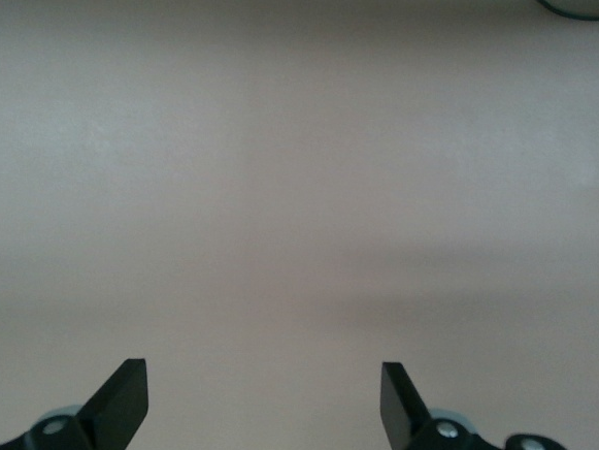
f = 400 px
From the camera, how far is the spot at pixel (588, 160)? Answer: 0.554 meters.
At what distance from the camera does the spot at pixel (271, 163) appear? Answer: 0.537 meters.
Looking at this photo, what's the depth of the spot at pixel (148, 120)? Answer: 0.525 meters.
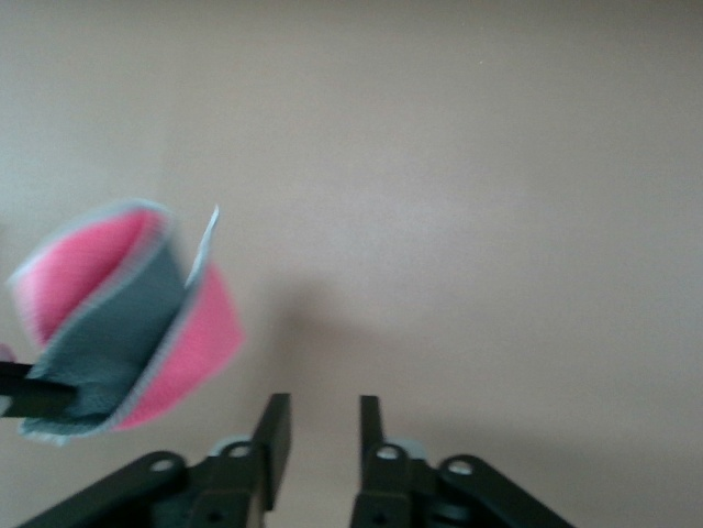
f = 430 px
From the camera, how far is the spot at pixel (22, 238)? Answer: 0.615 meters.
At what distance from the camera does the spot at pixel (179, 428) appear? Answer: 0.522 meters.
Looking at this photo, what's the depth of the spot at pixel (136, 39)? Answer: 0.601 meters.
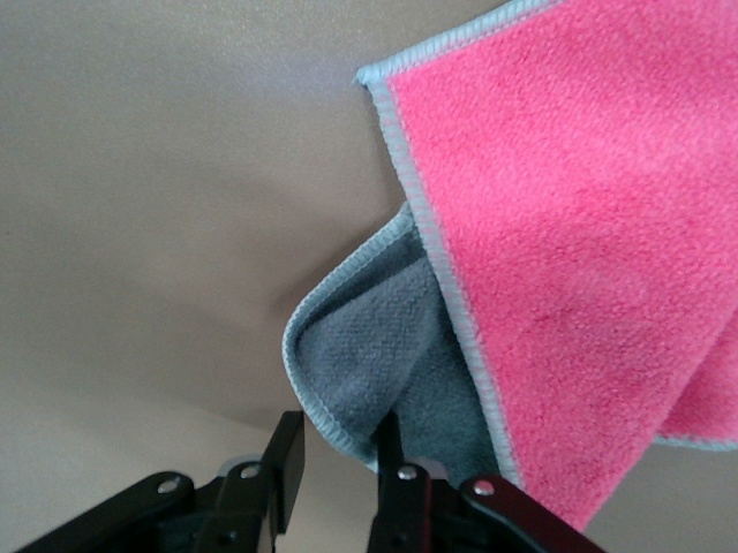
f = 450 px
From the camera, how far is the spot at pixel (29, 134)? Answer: 0.142 meters.
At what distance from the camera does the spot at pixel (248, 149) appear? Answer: 0.142 meters.
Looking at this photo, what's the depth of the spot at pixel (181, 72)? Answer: 0.136 meters.
